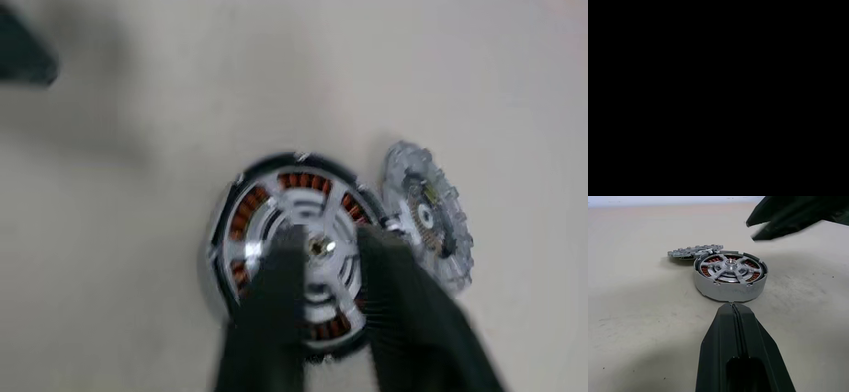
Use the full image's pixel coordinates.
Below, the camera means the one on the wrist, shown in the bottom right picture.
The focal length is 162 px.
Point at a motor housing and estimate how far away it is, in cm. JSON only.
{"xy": [729, 290], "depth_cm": 17.5}
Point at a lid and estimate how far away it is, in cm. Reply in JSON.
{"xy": [694, 252], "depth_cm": 23.4}
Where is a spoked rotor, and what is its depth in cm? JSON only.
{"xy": [730, 268], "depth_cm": 19.6}
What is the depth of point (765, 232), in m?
0.14
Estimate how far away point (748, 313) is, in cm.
7.5
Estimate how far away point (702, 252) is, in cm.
22.2
